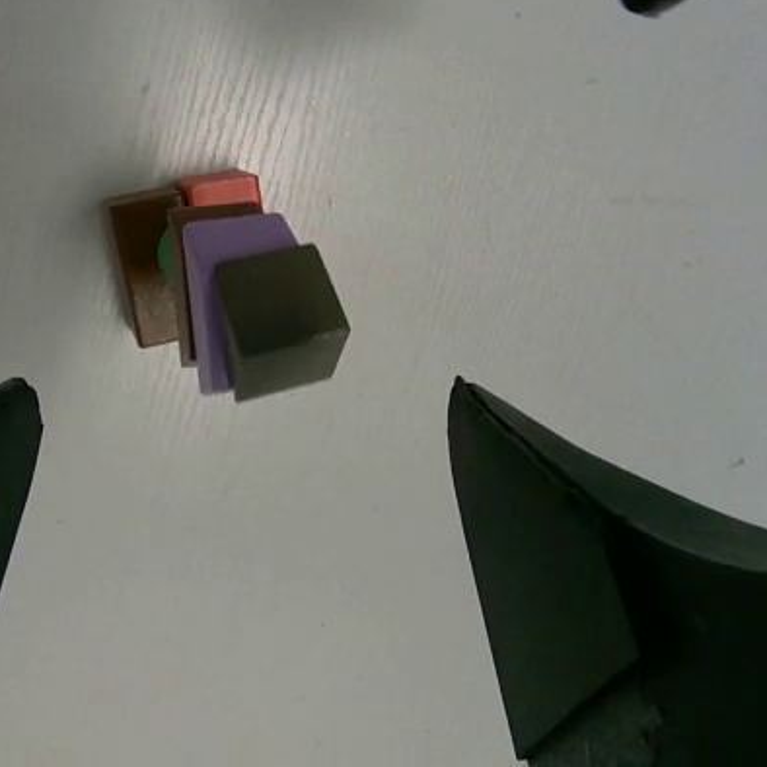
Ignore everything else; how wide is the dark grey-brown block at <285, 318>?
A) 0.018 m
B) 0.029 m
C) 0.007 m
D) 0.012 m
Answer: B)
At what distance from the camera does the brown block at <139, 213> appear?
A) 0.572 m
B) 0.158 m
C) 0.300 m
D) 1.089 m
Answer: C)
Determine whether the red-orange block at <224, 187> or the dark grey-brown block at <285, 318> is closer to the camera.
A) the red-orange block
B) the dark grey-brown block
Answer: B)
